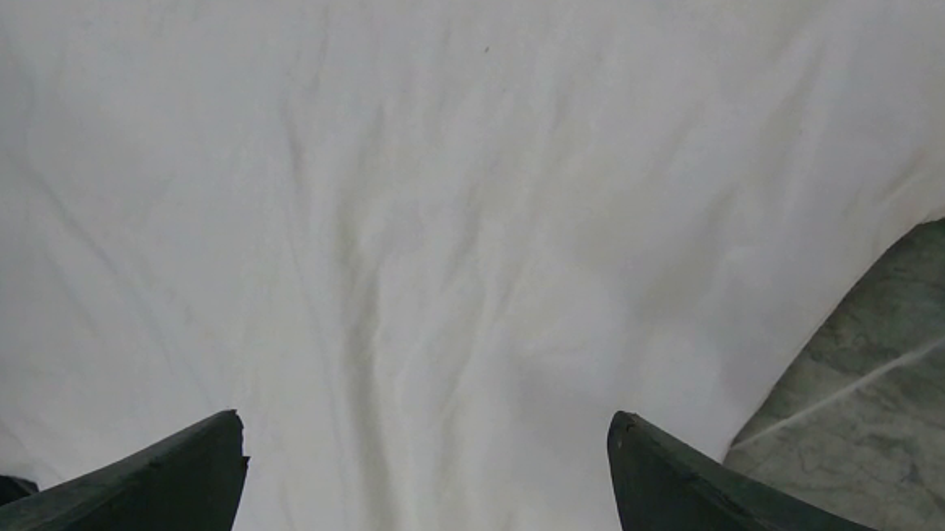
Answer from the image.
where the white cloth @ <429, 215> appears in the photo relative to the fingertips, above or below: Above.
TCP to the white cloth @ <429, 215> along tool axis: 12.3 cm.
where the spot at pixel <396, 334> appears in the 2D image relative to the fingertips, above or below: Above.
